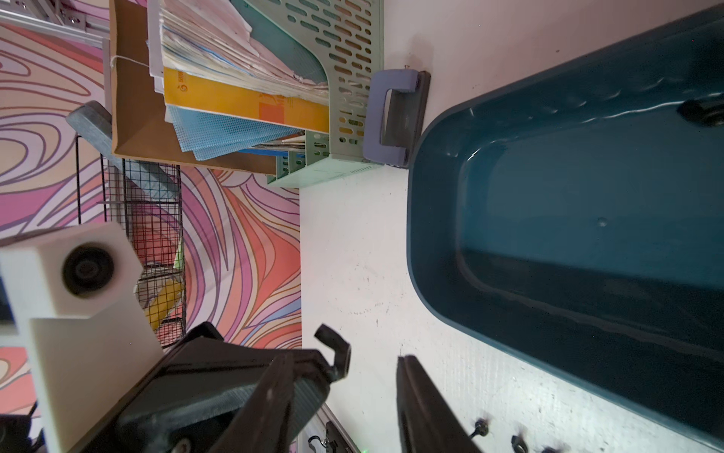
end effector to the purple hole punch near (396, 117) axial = 296 mm
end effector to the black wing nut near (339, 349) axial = 20 mm
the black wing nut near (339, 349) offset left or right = 6 mm left
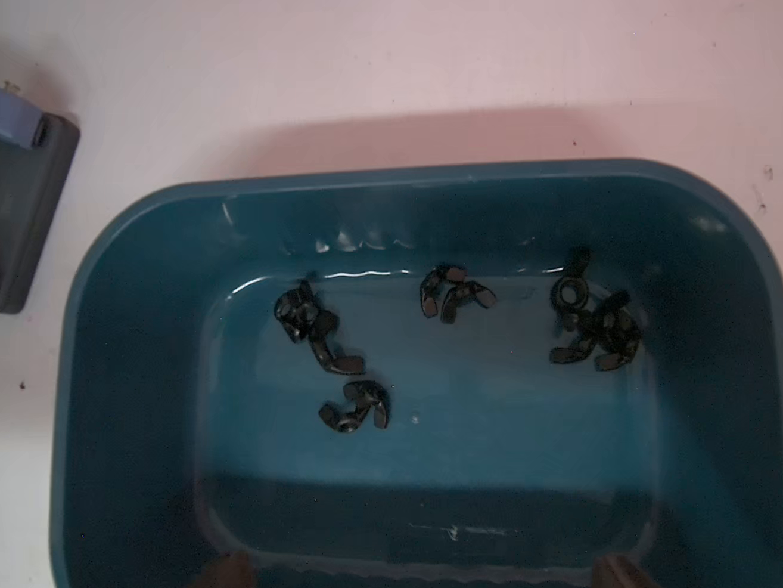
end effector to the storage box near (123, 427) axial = 75 mm
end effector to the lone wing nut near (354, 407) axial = 104 mm
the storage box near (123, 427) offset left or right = 131 mm left
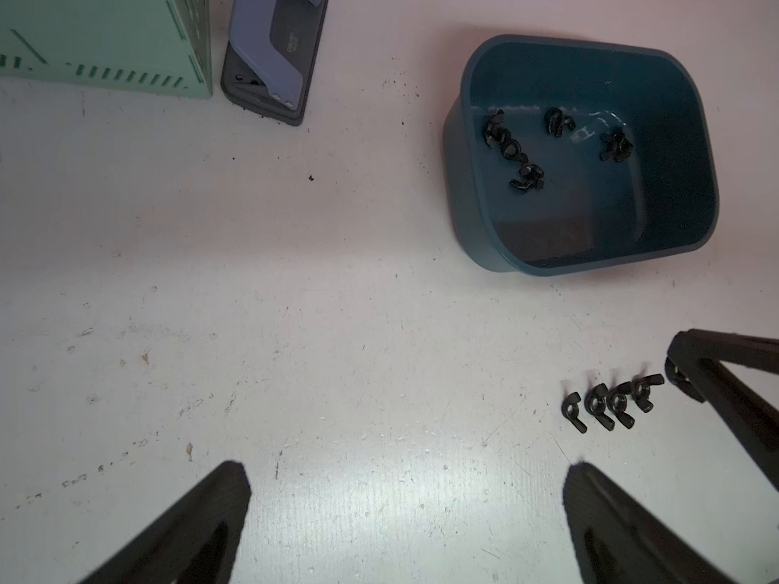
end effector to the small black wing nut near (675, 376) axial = 118 mm
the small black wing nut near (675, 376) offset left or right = 186 mm right
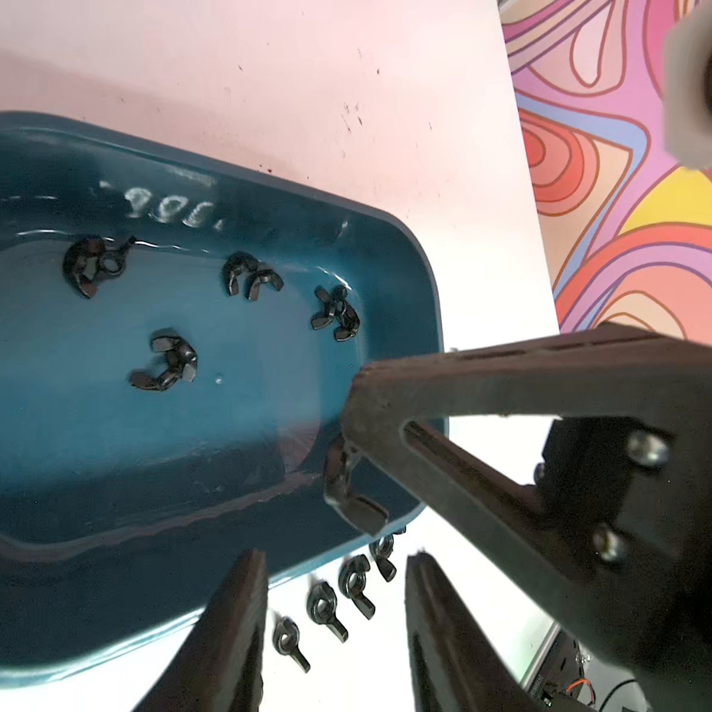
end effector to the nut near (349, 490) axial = 22 mm
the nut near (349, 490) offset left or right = 4 mm right
